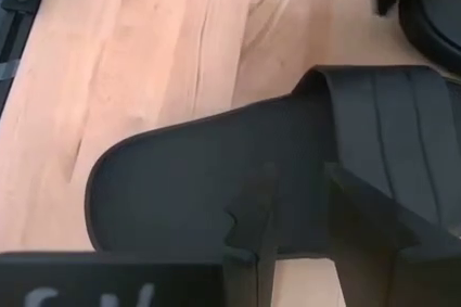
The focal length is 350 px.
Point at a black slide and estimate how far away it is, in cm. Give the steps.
Position in the image: (422, 133)
Endpoints: (300, 83), (326, 254)
Size in the image = √((326 − 300)² + (254 − 83)²) = 173 px
Actual size ≈ 9.5 cm
Depth = focal length × actual size / size in the image = 350 × 9.5 / 173 = 19.2 cm
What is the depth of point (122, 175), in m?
0.199
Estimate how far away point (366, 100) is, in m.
0.178
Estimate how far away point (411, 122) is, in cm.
18.4
